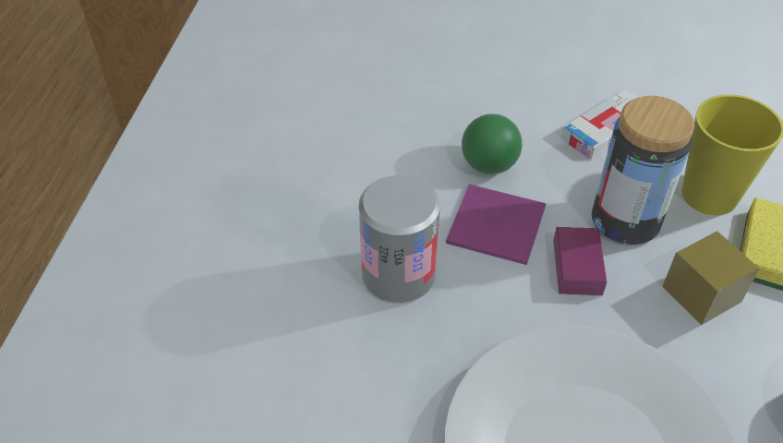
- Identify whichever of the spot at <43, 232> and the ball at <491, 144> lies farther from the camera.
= spot at <43, 232>
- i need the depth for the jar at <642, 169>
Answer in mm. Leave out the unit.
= 776
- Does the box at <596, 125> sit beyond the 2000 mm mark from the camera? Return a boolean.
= False
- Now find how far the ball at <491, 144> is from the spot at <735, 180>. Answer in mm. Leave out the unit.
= 249
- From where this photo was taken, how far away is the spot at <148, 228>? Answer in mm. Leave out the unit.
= 876
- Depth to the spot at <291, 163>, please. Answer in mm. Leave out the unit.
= 941
